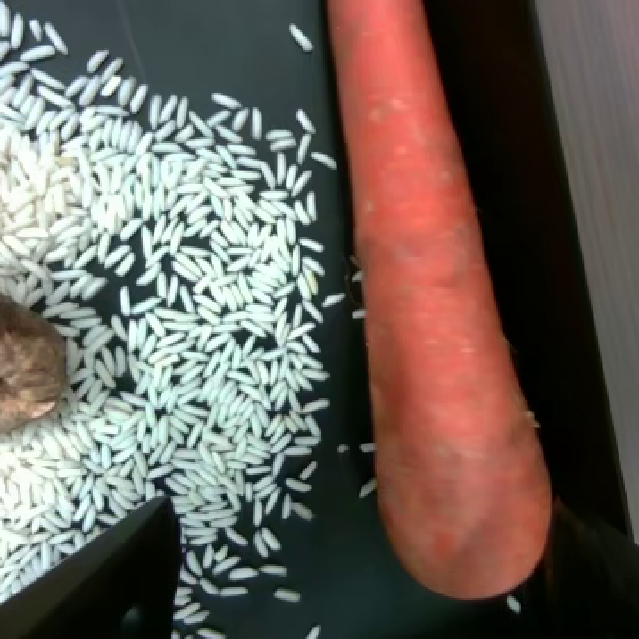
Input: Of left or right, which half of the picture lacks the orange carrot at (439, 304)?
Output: left
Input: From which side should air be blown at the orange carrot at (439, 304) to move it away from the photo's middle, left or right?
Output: left
